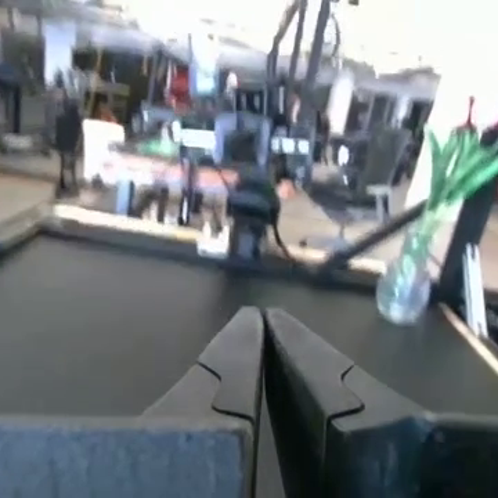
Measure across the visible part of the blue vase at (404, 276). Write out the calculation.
Physical size ~ 6.6 cm
Endpoints: (384, 276), (431, 277)
Size in the image = sqrt((431 - 384)**2 + (277 - 276)**2) = 47 px
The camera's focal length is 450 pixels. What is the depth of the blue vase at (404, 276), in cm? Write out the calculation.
Depth = focal length * physical size / size in the image = 450 * 6.6 / 47 = 63.2 cm
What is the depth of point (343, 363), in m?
0.07
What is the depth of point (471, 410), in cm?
47.8
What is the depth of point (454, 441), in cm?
3.5
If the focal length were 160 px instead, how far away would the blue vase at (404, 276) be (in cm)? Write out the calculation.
Depth = focal length * physical size / size in the image = 160 * 6.6 / 47 = 22.5 cm
